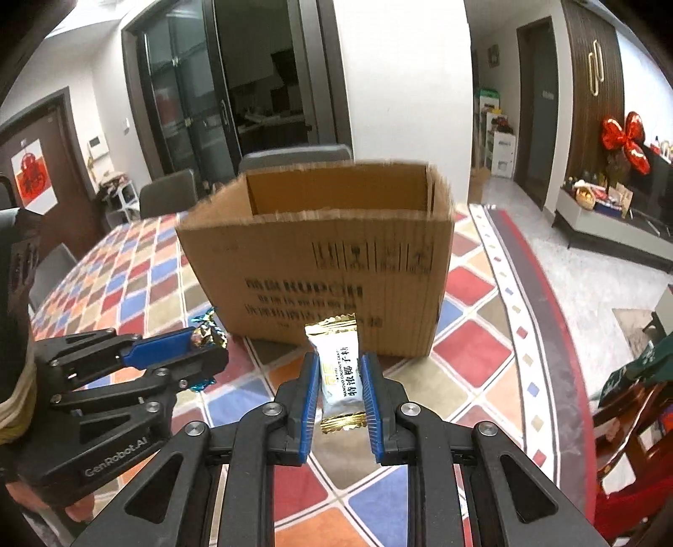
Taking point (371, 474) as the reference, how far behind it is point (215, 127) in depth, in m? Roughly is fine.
1.1 metres
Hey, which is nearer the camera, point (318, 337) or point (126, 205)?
point (318, 337)
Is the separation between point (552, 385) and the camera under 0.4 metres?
yes
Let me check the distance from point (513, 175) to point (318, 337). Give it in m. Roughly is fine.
3.6 metres
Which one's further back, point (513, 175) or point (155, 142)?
point (513, 175)
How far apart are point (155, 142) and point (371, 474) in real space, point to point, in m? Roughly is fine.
2.2 metres
